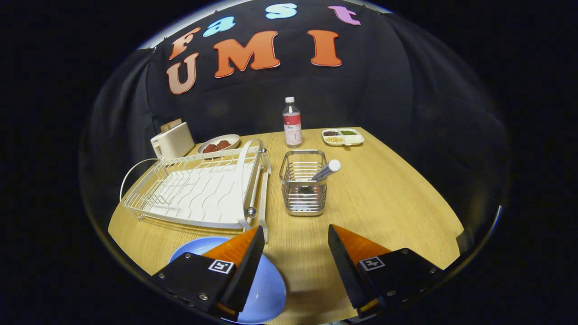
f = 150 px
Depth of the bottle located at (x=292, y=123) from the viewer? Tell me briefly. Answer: Roughly 42.5 centimetres.
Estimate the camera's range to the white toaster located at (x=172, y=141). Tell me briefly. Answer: Somewhere near 44.7 centimetres.
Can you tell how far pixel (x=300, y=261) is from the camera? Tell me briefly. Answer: Roughly 16.7 centimetres from the viewpoint.
